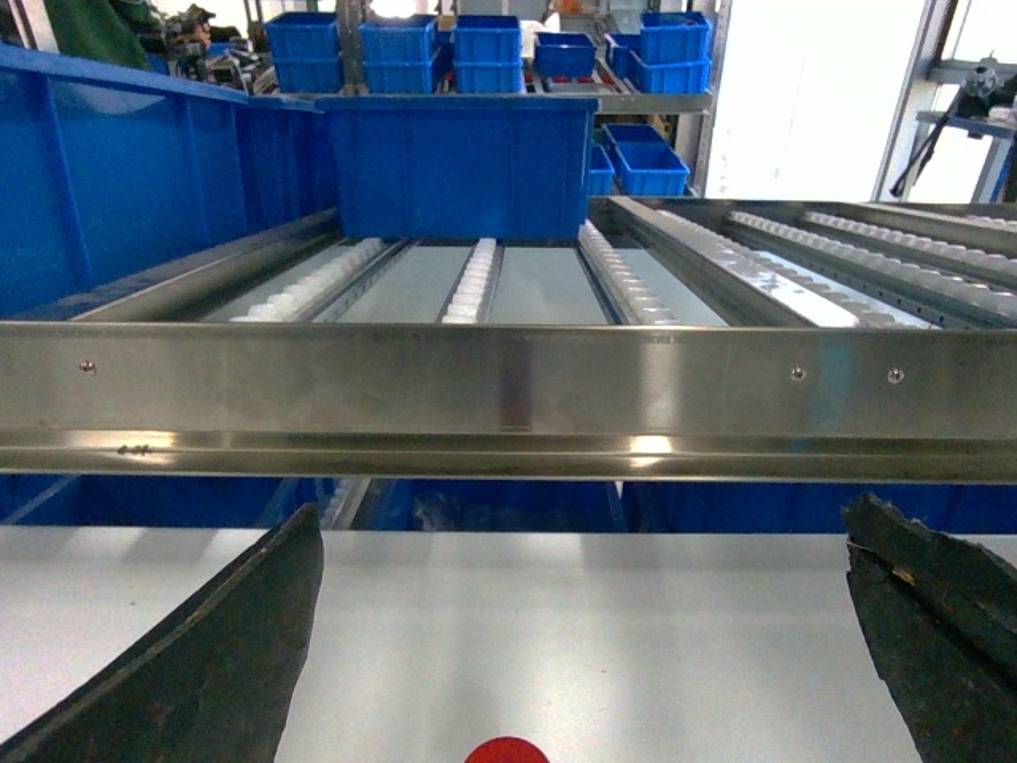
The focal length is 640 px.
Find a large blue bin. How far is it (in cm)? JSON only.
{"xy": [510, 182], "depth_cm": 81.2}
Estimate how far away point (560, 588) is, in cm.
41.8
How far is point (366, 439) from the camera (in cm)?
38.1
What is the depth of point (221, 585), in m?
0.082
